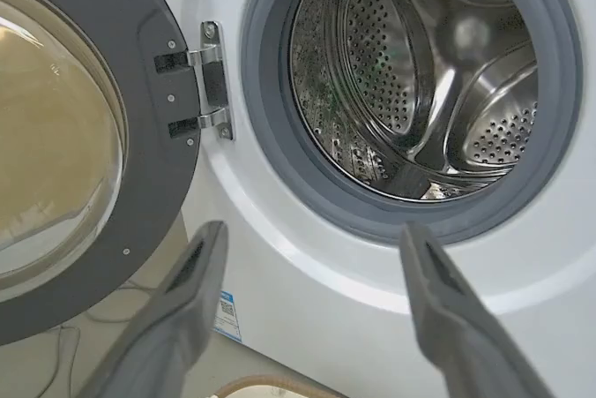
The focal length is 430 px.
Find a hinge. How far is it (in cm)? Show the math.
Location: (206, 57)
Edge pixels: (201, 23), (214, 127)
Span in pixels = sqrt((214 - 201)**2 + (127 - 23)**2) = 105 px
Actual span ~ 11.9 cm
Distance = focal length * actual span / span in pixels = 430 * 11.9 / 105 = 48.7 cm
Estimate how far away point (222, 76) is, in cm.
51.0
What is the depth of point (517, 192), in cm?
38.8
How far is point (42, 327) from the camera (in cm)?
49.5
